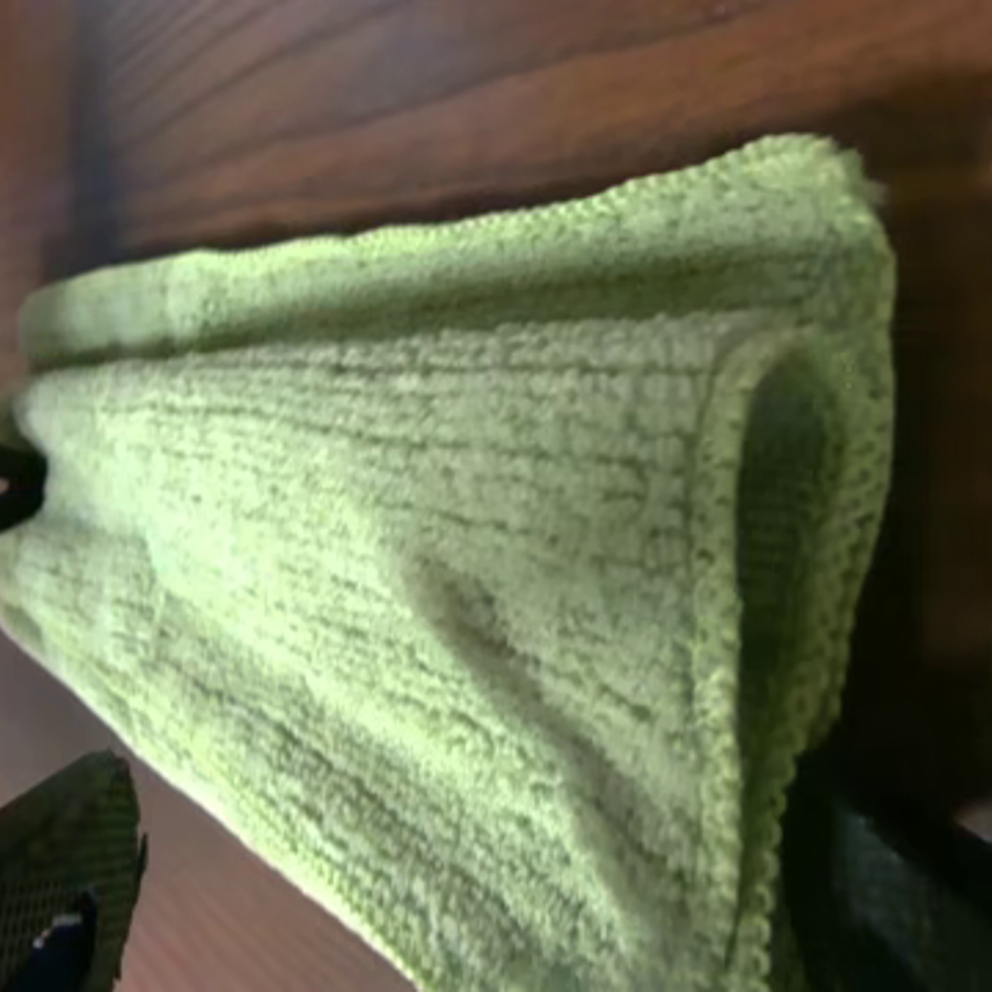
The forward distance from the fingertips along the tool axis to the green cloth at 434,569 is 0.021 m.
